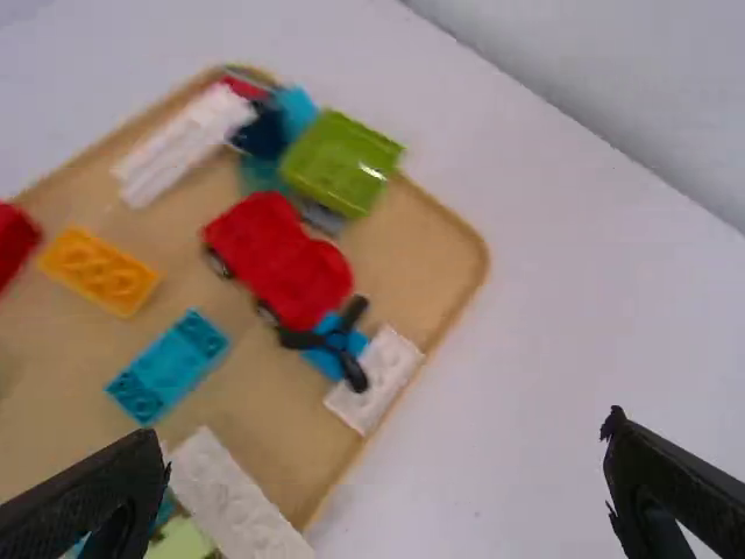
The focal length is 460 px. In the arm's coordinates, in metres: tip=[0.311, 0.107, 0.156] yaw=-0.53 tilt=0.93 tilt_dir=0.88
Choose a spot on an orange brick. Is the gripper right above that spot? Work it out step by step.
Orange brick: at (99, 271)
Going straight down, the gripper lands at: (317, 486)
Gap right in the image ≈ -0.135 m
Gap up in the image ≈ 0.114 m
Image right, in the arm's axes = (cos(yaw), sin(yaw)) = (cos(-0.53), sin(-0.53)) = (0.863, -0.506)
Image up, in the arm's axes = (-sin(yaw), cos(yaw)) = (0.506, 0.863)
Move = gap right × image right + gap up × image up = -0.135 × (0.863, -0.506) + 0.114 × (0.506, 0.863) = (-0.059, 0.167) m
New position = tip + move = (0.311, 0.107) + (-0.059, 0.167) = (0.252, 0.274) m
Length of the move = √((-0.059)² + 0.167²) = 0.177 m
Lined up (within 0.02 m)? 0.177 ≥ 0.02, so no
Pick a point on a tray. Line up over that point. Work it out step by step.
Tray: at (408, 239)
Going straight down, the gripper lands at: (317, 486)
Gap right in the image ≈ 0.056 m
Gap up in the image ≈ 0.169 m
Image right, in the arm's axes = (cos(yaw), sin(yaw)) = (cos(-0.53), sin(-0.53)) = (0.863, -0.506)
Image up, in the arm's axes = (-sin(yaw), cos(yaw)) = (0.506, 0.863)
Move = gap right × image right + gap up × image up = 0.056 × (0.863, -0.506) + 0.169 × (0.506, 0.863) = (0.134, 0.118) m
New position = tip + move = (0.311, 0.107) + (0.134, 0.118) = (0.445, 0.225) m
Length of the move = √(0.134² + 0.118²) = 0.179 m
Lined up before the move (within 0.02 m)? 0.179 ≥ 0.02, so no
